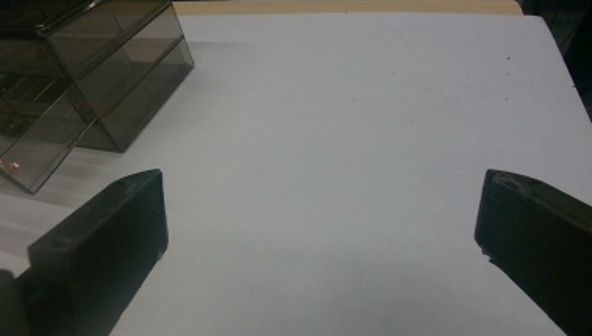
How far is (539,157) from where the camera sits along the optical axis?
0.221m

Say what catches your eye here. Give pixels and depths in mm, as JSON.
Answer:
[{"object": "cabinet", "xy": [75, 46], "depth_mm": 219}]

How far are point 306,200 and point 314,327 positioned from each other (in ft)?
0.252

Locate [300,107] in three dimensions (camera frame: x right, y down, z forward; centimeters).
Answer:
(0.4, -5.1, 28.4)

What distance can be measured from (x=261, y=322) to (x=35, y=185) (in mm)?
168

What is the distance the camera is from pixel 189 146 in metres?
0.267

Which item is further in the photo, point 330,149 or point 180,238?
point 330,149

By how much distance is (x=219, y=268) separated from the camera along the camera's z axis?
7.69 inches

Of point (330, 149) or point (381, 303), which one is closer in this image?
point (381, 303)

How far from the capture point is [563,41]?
1.101 meters

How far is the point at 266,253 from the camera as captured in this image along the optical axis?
19.8 centimetres

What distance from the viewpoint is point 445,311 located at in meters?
0.167

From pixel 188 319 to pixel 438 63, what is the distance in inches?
11.04

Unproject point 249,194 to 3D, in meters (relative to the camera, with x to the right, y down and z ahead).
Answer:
(-0.032, 0.018, 0.228)

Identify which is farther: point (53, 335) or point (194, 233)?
point (194, 233)

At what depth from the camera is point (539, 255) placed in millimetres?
70

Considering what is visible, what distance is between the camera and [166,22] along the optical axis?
29.1 centimetres

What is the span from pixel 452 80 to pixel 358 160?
11.9 centimetres
